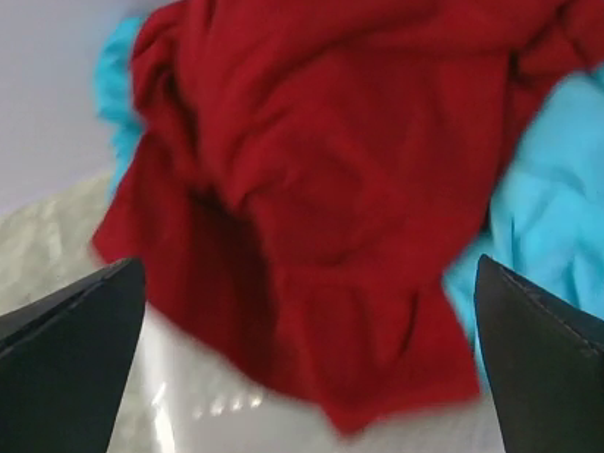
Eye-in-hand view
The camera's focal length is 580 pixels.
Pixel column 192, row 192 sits 31 centimetres from the camera.
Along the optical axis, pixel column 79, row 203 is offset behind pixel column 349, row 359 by 20 centimetres.
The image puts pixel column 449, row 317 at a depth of 28 centimetres.
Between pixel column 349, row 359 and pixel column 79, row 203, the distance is 30 centimetres.
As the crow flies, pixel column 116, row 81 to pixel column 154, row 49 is 4 centimetres.
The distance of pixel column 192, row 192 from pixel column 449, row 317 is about 15 centimetres.
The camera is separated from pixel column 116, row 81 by 32 centimetres.
